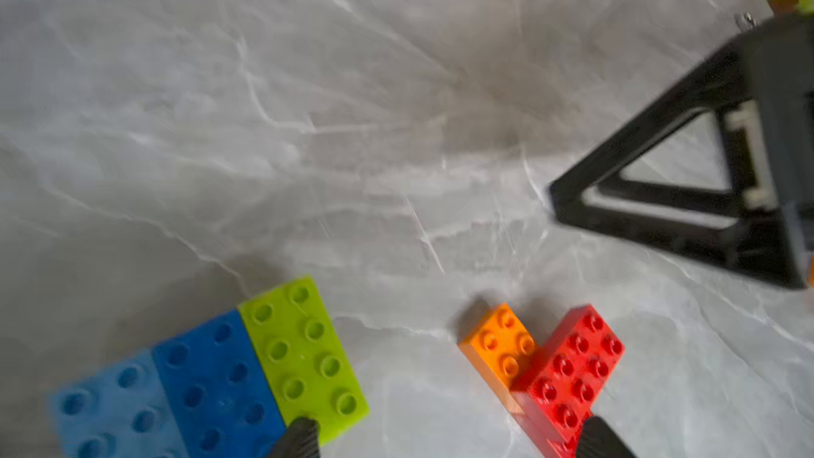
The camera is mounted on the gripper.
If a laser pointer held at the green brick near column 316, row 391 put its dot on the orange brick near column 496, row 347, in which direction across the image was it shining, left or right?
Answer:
Right.
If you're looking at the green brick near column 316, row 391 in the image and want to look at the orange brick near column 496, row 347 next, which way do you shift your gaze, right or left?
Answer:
Right.
